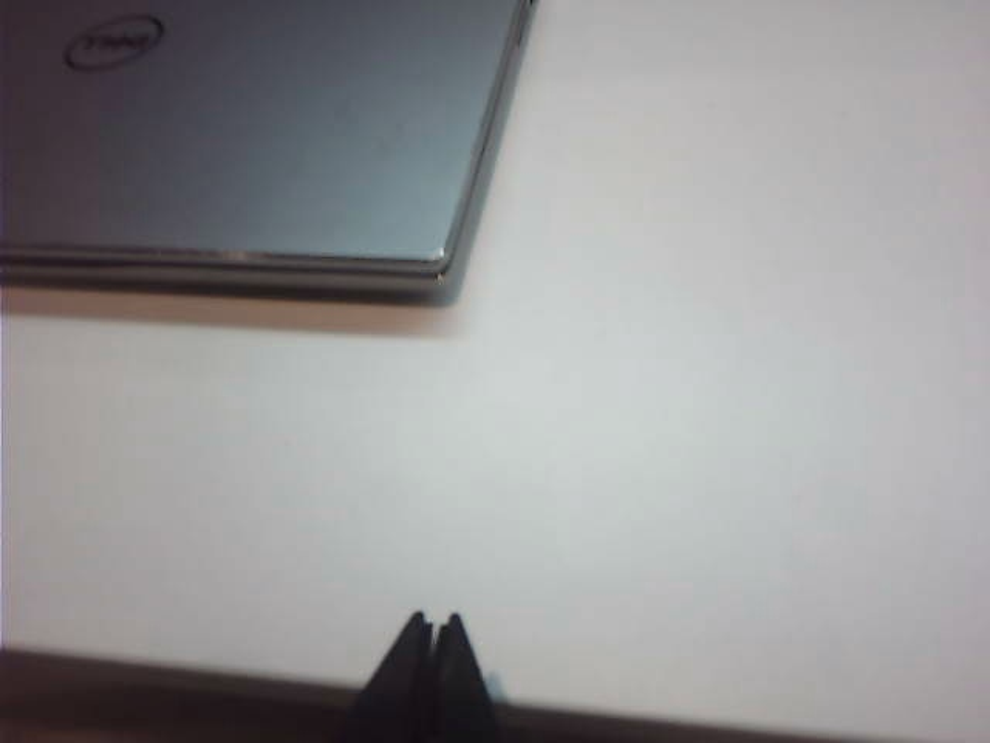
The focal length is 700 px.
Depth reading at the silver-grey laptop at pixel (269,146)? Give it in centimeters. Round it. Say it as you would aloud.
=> Twenty-three centimetres.
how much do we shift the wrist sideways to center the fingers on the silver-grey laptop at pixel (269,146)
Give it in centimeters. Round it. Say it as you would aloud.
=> Left by seven centimetres.
